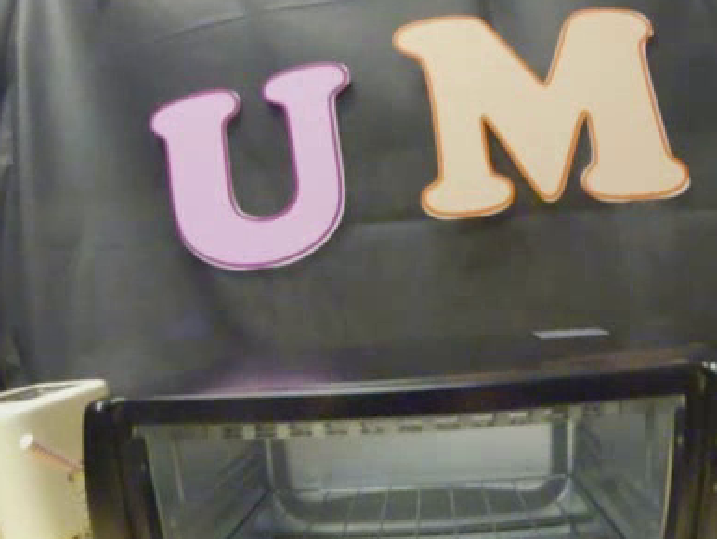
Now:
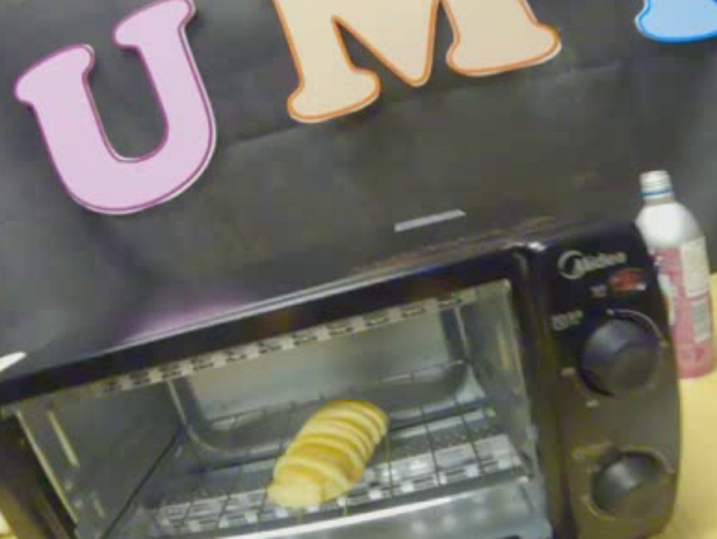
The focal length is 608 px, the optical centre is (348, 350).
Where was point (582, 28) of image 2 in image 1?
[711, 167]
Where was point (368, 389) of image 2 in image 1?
[465, 488]
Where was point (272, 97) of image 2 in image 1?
[407, 185]
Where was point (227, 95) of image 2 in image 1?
[363, 174]
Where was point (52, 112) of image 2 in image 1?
[183, 151]
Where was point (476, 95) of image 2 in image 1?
[601, 220]
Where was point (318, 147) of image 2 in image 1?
[439, 244]
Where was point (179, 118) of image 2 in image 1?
[310, 185]
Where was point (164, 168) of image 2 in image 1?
[284, 232]
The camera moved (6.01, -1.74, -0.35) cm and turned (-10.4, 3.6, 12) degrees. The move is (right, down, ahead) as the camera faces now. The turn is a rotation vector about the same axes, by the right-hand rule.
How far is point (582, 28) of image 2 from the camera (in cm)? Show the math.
Same point in image 1: (711, 167)
Lens distortion: too large to triangulate
Depth by eye: about 60.2 cm
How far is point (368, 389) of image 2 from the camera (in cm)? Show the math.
Same point in image 1: (465, 488)
Lens distortion: too large to triangulate
Depth by eye: about 47.8 cm
